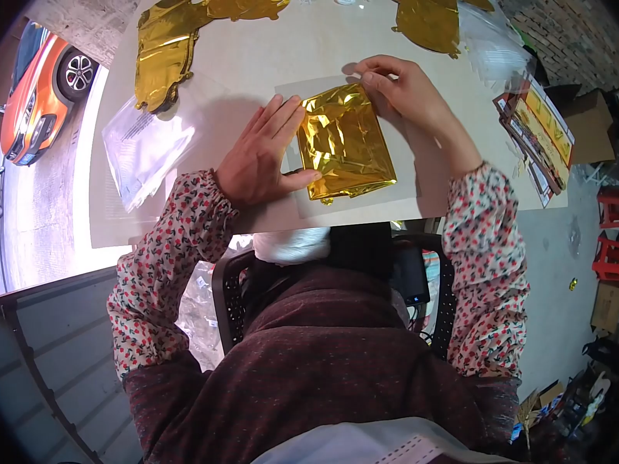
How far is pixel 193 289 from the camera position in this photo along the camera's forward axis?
1.19m

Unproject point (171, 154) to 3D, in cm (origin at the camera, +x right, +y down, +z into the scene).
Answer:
(-21.0, -11.6, 30.2)

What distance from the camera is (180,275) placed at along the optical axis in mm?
260

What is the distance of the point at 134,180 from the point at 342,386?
417 mm

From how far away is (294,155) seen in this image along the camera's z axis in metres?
0.30

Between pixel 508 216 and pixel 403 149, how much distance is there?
0.16 m

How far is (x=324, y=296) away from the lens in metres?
0.37

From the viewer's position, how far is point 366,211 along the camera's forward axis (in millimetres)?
299

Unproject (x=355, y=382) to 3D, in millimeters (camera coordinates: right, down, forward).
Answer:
(49, 166, 219)

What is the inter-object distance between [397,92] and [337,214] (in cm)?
16.8

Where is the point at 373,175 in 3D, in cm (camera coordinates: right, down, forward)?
(7.9, -7.0, 28.0)

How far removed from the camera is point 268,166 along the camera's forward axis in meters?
0.26

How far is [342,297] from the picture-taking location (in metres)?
0.36

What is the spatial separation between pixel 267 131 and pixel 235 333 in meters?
0.42

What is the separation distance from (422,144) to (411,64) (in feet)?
0.38

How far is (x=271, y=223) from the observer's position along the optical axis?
30.1 cm

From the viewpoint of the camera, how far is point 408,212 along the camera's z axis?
29.5cm

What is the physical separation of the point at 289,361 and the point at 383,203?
226 mm
